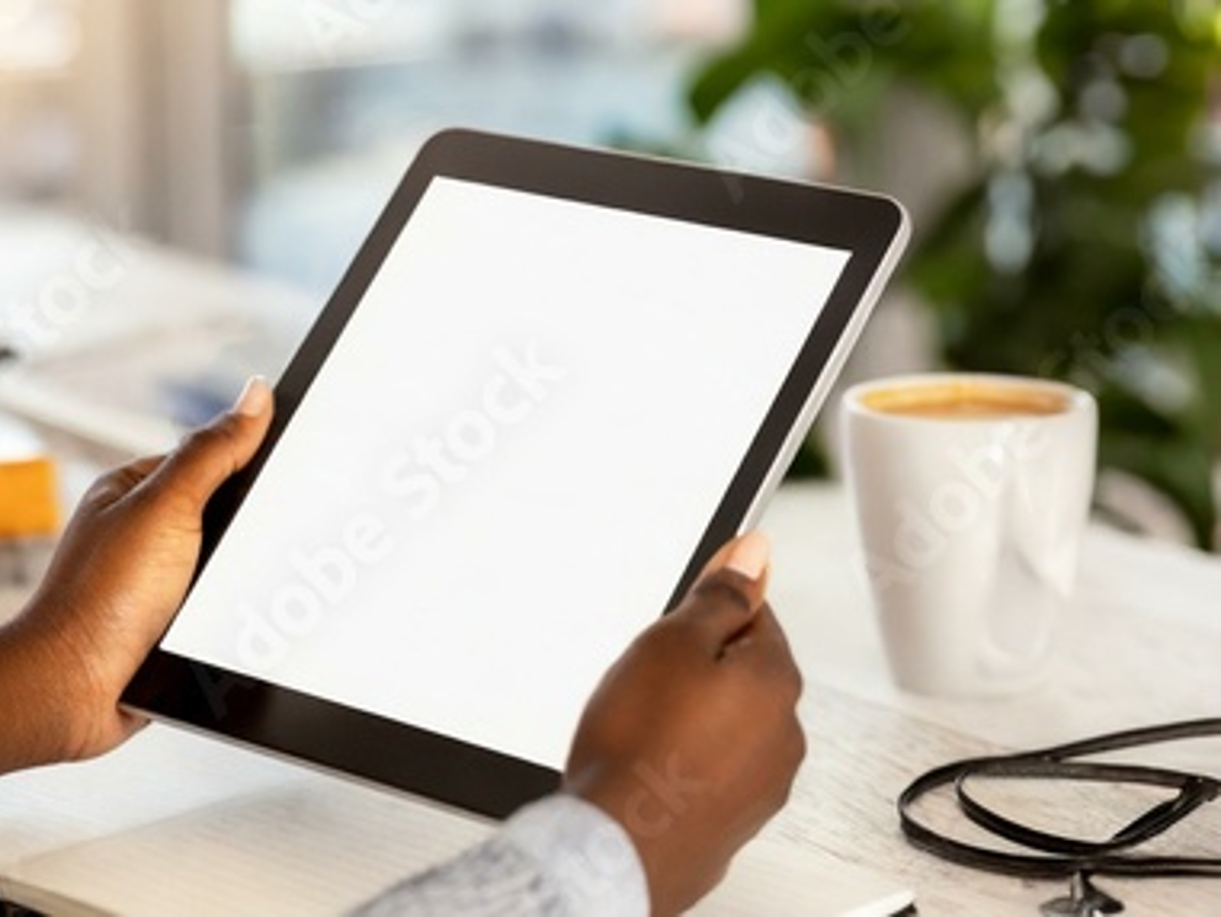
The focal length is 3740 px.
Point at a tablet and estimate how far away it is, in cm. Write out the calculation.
Position in the image: (511, 453)
Edge pixels: (241, 735), (773, 184)
Size in pixels = √((773 − 241)² + (735 − 184)²) = 766 px
Real size ≈ 24.5 cm
Depth = focal length × real size ÷ size in pixels = 3740 × 24.5 ÷ 766 = 119.6 cm
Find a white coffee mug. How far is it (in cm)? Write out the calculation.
Position in the image: (969, 521)
Edge pixels: (969, 376), (972, 694)
Size in pixels = √((972 − 969)² + (694 − 376)²) = 318 px
Real size ≈ 10.9 cm
Depth = focal length × real size ÷ size in pixels = 3740 × 10.9 ÷ 318 = 128.2 cm
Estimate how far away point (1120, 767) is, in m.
1.20
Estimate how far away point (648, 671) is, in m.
1.08
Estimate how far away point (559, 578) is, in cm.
116.5
